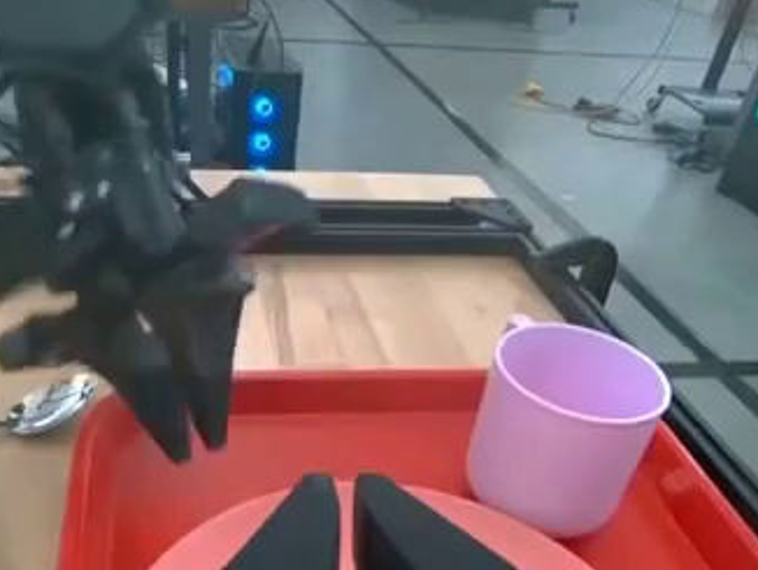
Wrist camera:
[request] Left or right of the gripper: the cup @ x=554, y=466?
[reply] right
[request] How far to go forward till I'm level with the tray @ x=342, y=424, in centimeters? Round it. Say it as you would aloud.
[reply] thirty-four centimetres
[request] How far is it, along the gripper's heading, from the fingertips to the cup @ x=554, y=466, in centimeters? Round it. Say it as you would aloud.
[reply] twenty-five centimetres
